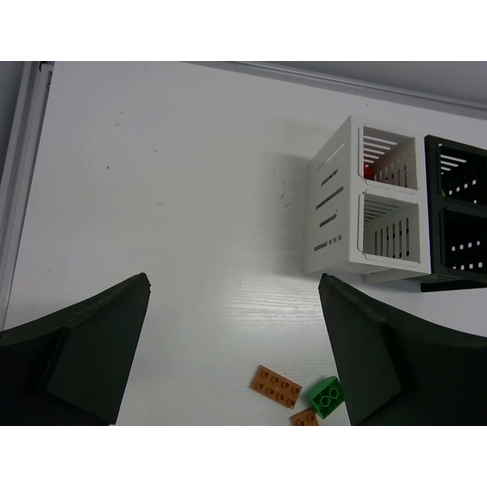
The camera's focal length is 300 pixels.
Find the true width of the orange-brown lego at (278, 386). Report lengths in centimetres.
3.3 cm
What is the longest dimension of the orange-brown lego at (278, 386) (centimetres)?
6.8 cm
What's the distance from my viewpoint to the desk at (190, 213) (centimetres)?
42.9 cm
